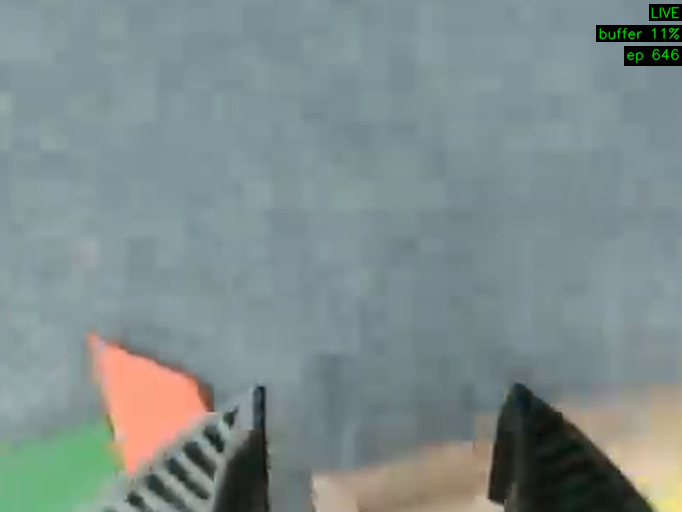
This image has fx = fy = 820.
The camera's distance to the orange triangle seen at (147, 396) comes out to 8.8in.
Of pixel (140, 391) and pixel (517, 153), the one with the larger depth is pixel (517, 153).
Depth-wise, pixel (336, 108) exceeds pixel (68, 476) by 2.3in.
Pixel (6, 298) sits 9.9in from the camera.
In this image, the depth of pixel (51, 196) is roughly 10.5in.
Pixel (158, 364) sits 9.4in from the camera.
